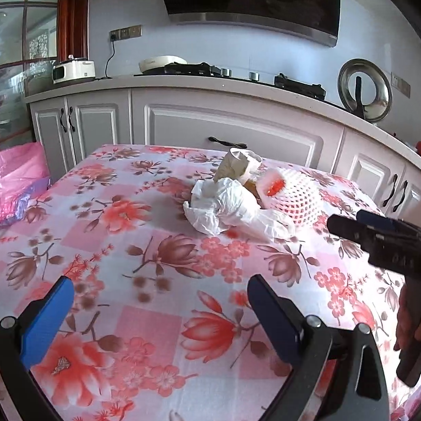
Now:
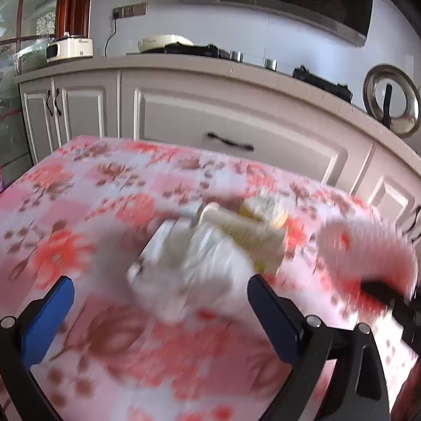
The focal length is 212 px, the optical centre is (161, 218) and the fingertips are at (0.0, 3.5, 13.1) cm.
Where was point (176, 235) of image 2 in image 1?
[207, 183]
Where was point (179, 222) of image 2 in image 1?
[207, 180]
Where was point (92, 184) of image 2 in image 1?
[132, 174]
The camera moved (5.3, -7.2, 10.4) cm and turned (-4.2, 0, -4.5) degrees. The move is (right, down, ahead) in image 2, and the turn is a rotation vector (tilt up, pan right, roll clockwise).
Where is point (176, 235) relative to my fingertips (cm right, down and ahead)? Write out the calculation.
Match in image 1: (207, 183)
Lens distortion: small
Without the rotation = (207, 183) rotated by (4.2, 0, 4.5) degrees = (211, 171)
Disparity in y = 171 - 235 = -64 px
Pixels from centre = 171 - 218 = -47 px
Depth = (focal length * move down - pixels from centre * move ahead) / disparity = (212 * (-7.2) - (-47) * 10.4) / (-64) = (-1526.4 - (-488.8)) / (-64) = -1037.6 / (-64) = 16.2 cm
Right of the camera = (x - centre x) * depth / focal length = (176 - 161) * 16.2 / 212 = 1.1 cm
Down from the camera = (y - centre y) * depth / focal length = (235 - 218) * 16.2 / 212 = 1.3 cm
Offset = (right, down, depth) - fingertips = (1.1, 1.3, 16.2) - (0.0, 3.5, 13.1) = (1.1, -2.2, 3.1) cm
Between the fingers? no
